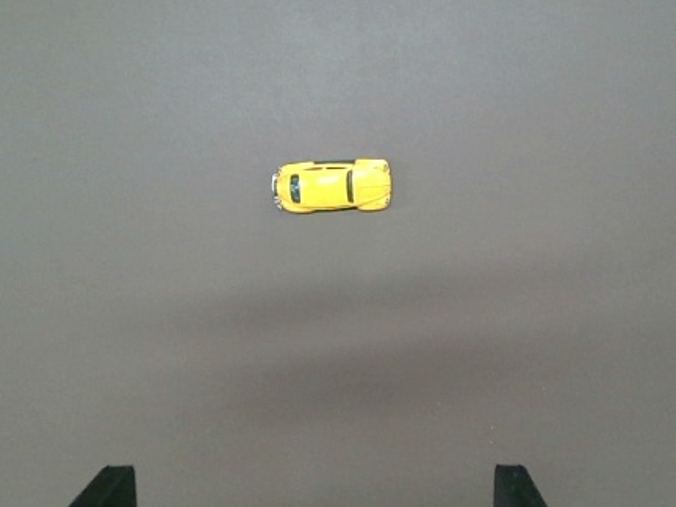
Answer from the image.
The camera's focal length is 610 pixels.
Under 1000 mm from the camera, the point at (459, 27)? Answer yes or no.
Yes.
Under 300 mm from the camera, the point at (163, 437)? Answer yes or no.
No.
Under 300 mm from the camera, the point at (326, 381)? Answer yes or no.
No.
Under 960 mm from the camera, the point at (244, 388)? Answer yes or no.
Yes.
Under 800 mm from the camera, the point at (97, 166)? Answer yes or no.
Yes.
Under 230 mm from the camera, the point at (553, 180)? Answer yes or no.
No.
What distance separates the point at (36, 130) from the camera? Tell me briefly.
Around 571 mm.
Roughly how far is the point at (326, 381) from the point at (459, 27) in the actual scene? Tell me briefly.
Close to 363 mm.
